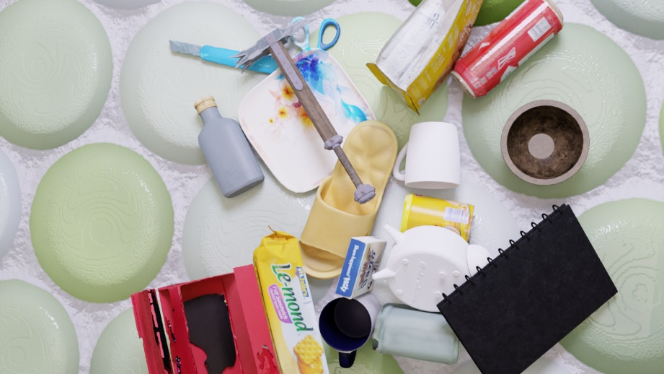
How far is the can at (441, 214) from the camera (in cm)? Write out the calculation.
Opposite edges: (402, 211), (471, 222)
Physical size ~ 10.4 cm
Apparent size = sqrt((471 - 402)**2 + (222 - 211)**2) = 70 px
Focal length ~ 660 px
Depth = focal length * physical size / apparent size = 660 * 10.4 / 70 = 98.1 cm
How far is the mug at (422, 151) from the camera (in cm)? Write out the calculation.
Opposite edges: (426, 121), (426, 189)
Physical size ~ 10.1 cm
Apparent size = 189 - 121 = 68 px
Depth = focal length * physical size / apparent size = 660 * 10.1 / 68 = 98.0 cm
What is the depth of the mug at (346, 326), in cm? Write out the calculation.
Opposite edges: (345, 297), (346, 368)
Physical size ~ 10.6 cm
Apparent size = sqrt((346 - 345)**2 + (368 - 297)**2) = 71 px
Depth = focal length * physical size / apparent size = 660 * 10.6 / 71 = 98.5 cm
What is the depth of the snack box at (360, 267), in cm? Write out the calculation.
Opposite edges: (370, 236), (350, 298)
Physical size ~ 9.5 cm
Apparent size = sqrt((370 - 350)**2 + (298 - 236)**2) = 65 px
Depth = focal length * physical size / apparent size = 660 * 9.5 / 65 = 96.5 cm
